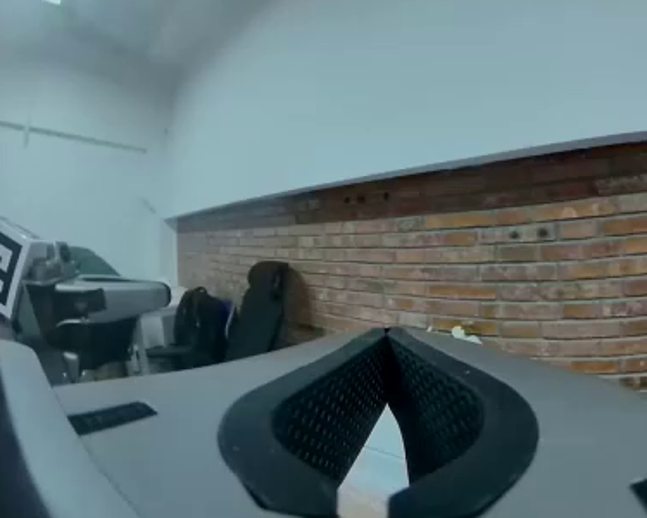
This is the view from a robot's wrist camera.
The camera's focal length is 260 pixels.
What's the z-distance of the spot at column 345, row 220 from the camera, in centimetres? 110.1 centimetres
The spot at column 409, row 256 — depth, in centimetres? 90.8 centimetres
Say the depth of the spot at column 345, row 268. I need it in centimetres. 112.4 centimetres
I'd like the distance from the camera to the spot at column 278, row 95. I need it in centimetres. 114.3 centimetres
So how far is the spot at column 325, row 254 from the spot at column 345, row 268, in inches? 5.2 inches
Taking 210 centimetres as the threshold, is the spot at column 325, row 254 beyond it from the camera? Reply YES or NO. NO
